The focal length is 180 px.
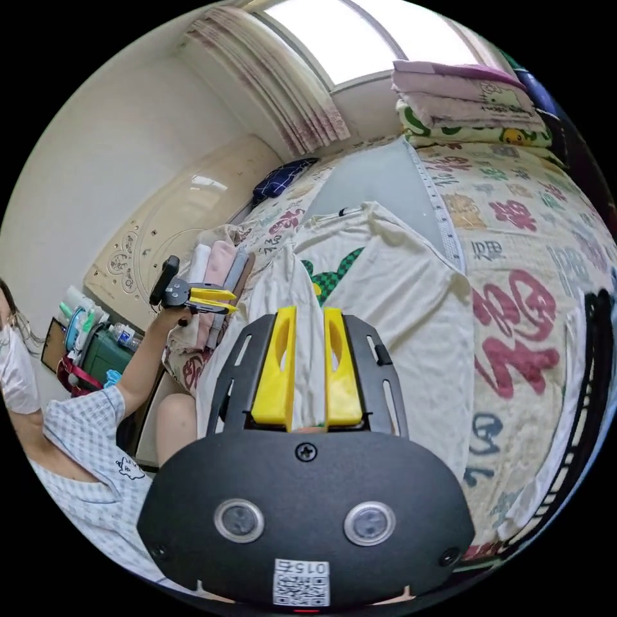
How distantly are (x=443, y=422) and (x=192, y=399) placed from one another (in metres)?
0.821

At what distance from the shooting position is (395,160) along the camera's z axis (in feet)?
2.762

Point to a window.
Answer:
(379, 38)

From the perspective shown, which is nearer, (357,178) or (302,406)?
(302,406)

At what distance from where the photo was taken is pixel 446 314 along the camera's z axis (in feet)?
1.031

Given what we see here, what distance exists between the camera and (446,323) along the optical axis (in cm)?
30.7

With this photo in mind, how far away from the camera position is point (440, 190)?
511 mm

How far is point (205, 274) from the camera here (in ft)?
2.366

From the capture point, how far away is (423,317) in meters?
0.340

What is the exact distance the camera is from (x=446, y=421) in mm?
224

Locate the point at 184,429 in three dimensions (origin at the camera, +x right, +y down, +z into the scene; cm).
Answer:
(-44.5, 42.5, 48.9)

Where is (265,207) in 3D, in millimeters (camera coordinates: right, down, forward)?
(-383, -1005, 1522)

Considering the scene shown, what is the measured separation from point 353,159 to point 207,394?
1.967 metres

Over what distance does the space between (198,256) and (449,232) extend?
992 mm

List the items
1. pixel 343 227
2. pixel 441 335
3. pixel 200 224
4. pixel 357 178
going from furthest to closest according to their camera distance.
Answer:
pixel 200 224
pixel 357 178
pixel 343 227
pixel 441 335

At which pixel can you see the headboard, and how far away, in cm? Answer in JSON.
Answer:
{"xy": [173, 231], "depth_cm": 133.7}

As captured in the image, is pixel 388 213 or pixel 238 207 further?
pixel 238 207

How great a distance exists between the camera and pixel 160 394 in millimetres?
794

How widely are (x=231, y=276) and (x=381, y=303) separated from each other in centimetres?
67.8
